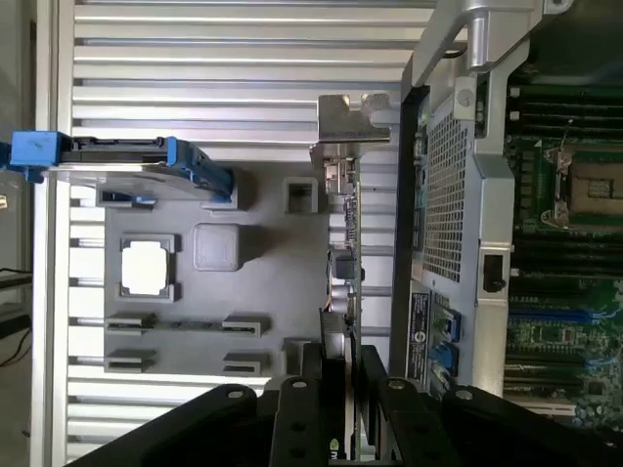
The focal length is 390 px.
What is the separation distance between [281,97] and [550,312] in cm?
31.9

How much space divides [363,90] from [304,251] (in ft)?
0.54

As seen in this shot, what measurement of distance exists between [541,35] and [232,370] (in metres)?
0.36

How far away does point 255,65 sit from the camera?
1.225 ft

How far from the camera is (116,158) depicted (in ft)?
0.73

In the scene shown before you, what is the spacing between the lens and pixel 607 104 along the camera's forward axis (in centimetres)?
34.1

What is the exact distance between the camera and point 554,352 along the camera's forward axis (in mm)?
344

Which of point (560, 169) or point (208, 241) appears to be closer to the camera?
point (208, 241)

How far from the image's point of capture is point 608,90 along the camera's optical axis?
34.1cm

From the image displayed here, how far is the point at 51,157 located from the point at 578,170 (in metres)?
0.40

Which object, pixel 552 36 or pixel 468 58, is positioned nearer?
pixel 468 58

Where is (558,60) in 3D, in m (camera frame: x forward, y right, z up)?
(0.306, 0.197, 0.138)

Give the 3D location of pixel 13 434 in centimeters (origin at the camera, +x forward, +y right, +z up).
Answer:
(138.2, -109.0, -73.5)

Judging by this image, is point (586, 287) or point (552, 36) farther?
point (586, 287)

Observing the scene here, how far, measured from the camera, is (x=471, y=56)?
208 millimetres

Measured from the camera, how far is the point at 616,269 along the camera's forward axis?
33.8cm

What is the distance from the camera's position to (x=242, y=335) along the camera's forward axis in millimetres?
345

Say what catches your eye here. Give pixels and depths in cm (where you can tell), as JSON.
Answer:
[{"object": "gpu", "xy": [340, 223]}, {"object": "computer case", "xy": [493, 233], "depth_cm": 19.8}]
